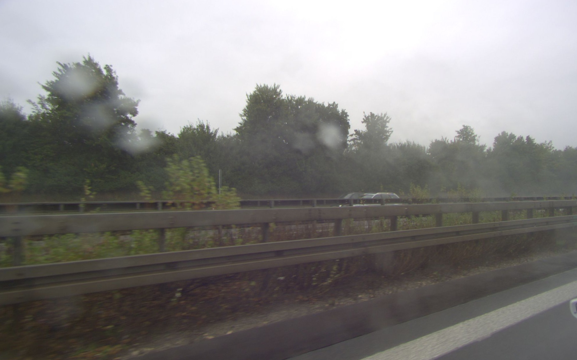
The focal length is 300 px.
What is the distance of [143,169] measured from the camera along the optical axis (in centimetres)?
2626

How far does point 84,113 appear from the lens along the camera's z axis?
82.1ft

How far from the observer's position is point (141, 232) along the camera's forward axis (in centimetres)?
347

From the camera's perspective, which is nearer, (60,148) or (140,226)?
(140,226)

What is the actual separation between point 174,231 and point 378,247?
313cm

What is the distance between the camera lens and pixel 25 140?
2310cm

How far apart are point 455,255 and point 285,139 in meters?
28.4

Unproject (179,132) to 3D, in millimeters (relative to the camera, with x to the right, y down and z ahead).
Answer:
(-10341, -4404, 28974)

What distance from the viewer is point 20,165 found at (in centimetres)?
2209

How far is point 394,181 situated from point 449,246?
3726 cm

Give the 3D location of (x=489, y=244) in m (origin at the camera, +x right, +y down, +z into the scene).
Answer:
(4.38, 1.35, 6.56)

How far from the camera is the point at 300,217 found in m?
4.32

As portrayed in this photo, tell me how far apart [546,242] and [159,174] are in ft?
85.5

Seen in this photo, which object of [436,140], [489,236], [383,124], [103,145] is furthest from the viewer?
[436,140]

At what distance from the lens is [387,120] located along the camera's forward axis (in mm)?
43593

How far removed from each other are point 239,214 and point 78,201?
12.6 feet

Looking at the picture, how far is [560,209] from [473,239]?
5.42 m

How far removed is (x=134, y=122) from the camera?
25.5 m

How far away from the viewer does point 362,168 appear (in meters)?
38.1

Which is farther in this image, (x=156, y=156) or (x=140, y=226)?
(x=156, y=156)

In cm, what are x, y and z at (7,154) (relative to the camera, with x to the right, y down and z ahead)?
(-1992, -173, 2168)

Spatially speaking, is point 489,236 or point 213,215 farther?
point 489,236

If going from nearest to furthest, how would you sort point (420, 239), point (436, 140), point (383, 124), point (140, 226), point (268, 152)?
point (140, 226)
point (420, 239)
point (268, 152)
point (383, 124)
point (436, 140)
